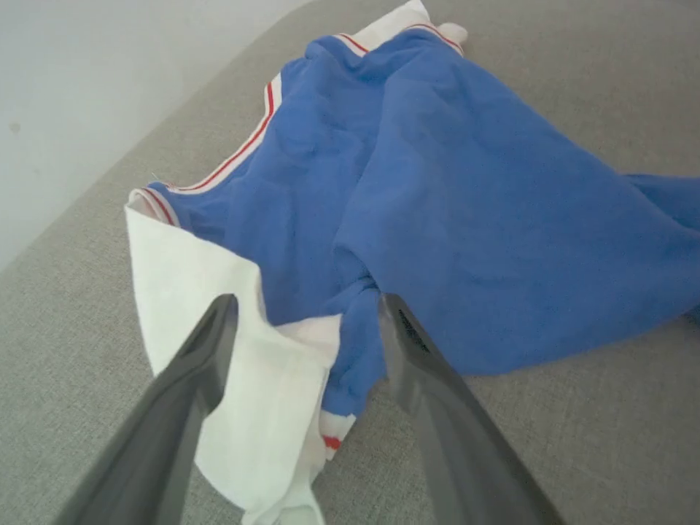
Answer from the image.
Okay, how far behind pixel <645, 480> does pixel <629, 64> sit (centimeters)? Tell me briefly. I'd say 14.5 cm.
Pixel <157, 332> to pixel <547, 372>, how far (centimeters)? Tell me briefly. roughly 17.7 cm
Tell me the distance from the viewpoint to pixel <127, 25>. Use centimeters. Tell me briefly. Maybe 40.0 cm.
